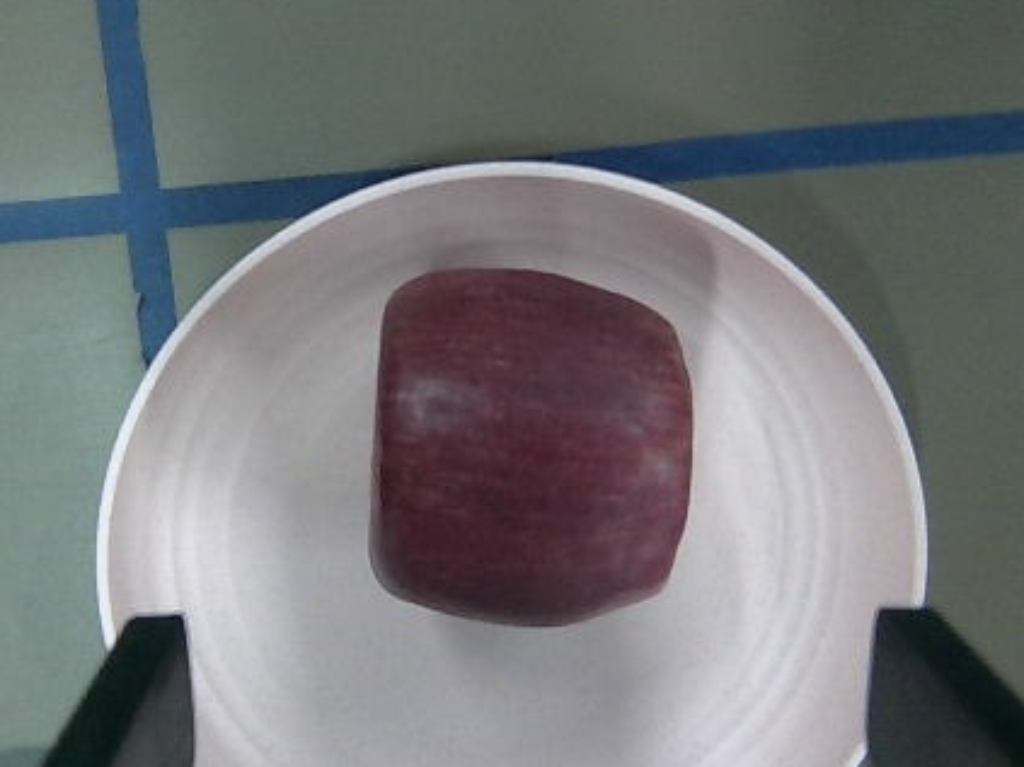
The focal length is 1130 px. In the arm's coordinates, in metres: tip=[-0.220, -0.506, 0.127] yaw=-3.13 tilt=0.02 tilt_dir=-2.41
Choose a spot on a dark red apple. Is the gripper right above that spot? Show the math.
Dark red apple: pixel (536, 417)
Where the gripper would land: (509, 517)
Offset right in the picture: about 0.005 m
Offset up in the picture: about 0.019 m
Picture right, in the arm's axes = (cos(yaw), sin(yaw)) = (cos(-3.13), sin(-3.13)) = (-1.000, -0.012)
Picture up, in the arm's axes = (-sin(yaw), cos(yaw)) = (0.012, -1.000)
Move = offset right * picture right + offset up * picture up = 0.005 * (-1.000, -0.012) + 0.019 * (0.012, -1.000) = (-0.005, -0.019) m
New position = tip + move = (-0.220, -0.506) + (-0.005, -0.019) = (-0.225, -0.525) m
Distance to move = sqrt((-0.005)^2 + (-0.019)^2) = 0.01965 m
Lined up (within 0.02 m)? 0.01965 < 0.02, so yes
